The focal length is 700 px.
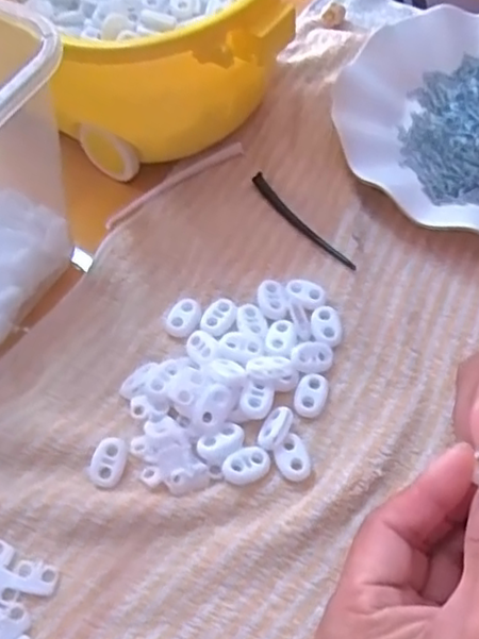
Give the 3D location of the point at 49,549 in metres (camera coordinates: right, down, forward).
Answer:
(-0.082, 0.100, 0.311)

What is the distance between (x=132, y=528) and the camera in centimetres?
31.1

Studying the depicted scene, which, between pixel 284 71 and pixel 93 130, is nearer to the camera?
pixel 93 130

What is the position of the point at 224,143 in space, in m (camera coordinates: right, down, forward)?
(-0.009, -0.107, 0.424)

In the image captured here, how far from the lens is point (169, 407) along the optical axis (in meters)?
0.334

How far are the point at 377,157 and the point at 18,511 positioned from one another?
264mm

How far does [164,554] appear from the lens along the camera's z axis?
30.9 cm

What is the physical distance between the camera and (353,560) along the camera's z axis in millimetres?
247

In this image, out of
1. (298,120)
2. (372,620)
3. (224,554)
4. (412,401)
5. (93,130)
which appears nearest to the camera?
(372,620)

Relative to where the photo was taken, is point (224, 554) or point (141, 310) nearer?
point (224, 554)

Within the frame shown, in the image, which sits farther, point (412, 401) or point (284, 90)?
point (284, 90)

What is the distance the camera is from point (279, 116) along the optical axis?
439 millimetres

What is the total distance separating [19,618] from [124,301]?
15.5cm

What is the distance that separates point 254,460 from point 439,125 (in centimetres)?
23.3

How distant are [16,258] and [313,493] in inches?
7.20

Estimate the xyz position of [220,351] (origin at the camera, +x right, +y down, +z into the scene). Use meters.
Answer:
(-0.009, 0.015, 0.345)

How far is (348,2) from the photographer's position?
494 millimetres

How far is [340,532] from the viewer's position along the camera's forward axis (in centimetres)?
31.0

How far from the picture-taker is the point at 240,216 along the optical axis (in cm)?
40.1

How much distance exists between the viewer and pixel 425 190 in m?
0.387

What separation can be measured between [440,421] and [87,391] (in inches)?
6.73

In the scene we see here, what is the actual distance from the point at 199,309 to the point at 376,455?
0.115m

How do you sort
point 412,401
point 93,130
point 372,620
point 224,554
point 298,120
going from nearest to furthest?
point 372,620 < point 224,554 < point 412,401 < point 93,130 < point 298,120
